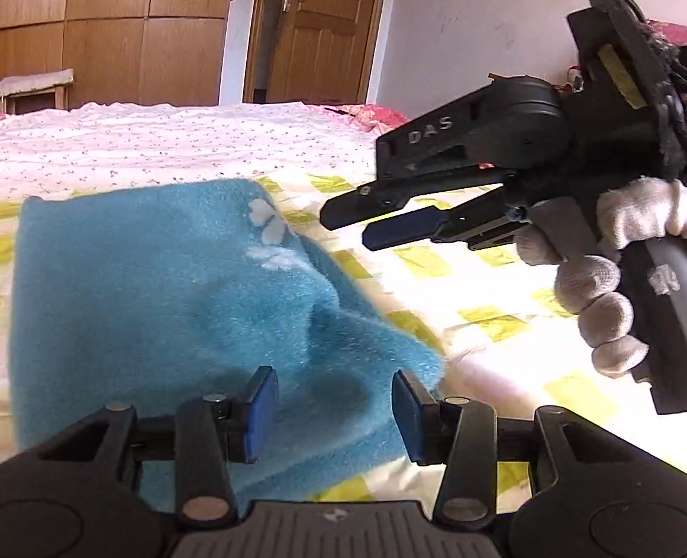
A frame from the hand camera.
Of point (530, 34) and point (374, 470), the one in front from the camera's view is point (374, 470).
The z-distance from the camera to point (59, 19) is 151.1 cm.
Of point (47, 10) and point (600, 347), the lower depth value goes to point (600, 347).
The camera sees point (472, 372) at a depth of 31.7 cm.
